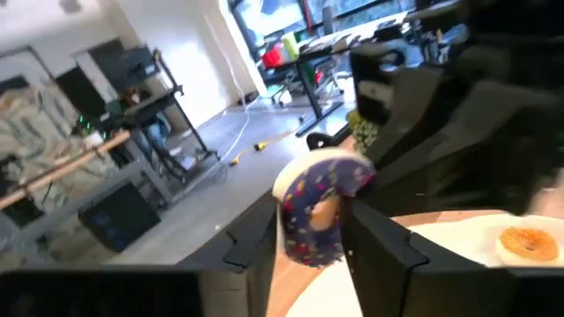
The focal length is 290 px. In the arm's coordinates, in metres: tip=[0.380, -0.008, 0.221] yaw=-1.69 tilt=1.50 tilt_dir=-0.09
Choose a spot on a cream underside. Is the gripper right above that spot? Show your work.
Cream underside: at (293, 173)
Spot straight below the gripper: (311, 211)
Error right in the image ≈ -0.001 m
Error up in the image ≈ 0.000 m
Image right, in the arm's axes = (cos(yaw), sin(yaw)) = (cos(-1.69), sin(-1.69)) = (-0.119, -0.993)
Image up, in the arm's axes = (-sin(yaw), cos(yaw)) = (0.993, -0.119)
Move = error right * image right + error up * image up = -0.001 * (-0.119, -0.993) + 0.000 * (0.993, -0.119) = (0.000, 0.001) m
Target = tip + move = (0.380, -0.008) + (0.000, 0.001) = (0.380, -0.007) m
Distance to move = sqrt(0.000^2 + 0.001^2) = 0.001 m
Lined up (within 0.02 m)? 0.001 < 0.02, so yes
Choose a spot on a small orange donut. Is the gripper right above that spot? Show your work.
Small orange donut: at (527, 242)
Spot straight below the gripper: (311, 211)
Error right in the image ≈ 0.168 m
Error up in the image ≈ 0.123 m, ignoring height (the point only appears below the landing spot because of the viewpoint)
Image right, in the arm's axes = (cos(yaw), sin(yaw)) = (cos(-1.69), sin(-1.69)) = (-0.119, -0.993)
Image up, in the arm's axes = (-sin(yaw), cos(yaw)) = (0.993, -0.119)
Move = error right * image right + error up * image up = 0.168 * (-0.119, -0.993) + 0.123 * (0.993, -0.119) = (0.102, -0.181) m
Target = tip + move = (0.380, -0.008) + (0.102, -0.181) = (0.482, -0.189) m
Distance to move = sqrt(0.102^2 + (-0.181)^2) = 0.208 m
Lined up (within 0.02 m)? 0.208 >= 0.02, so no
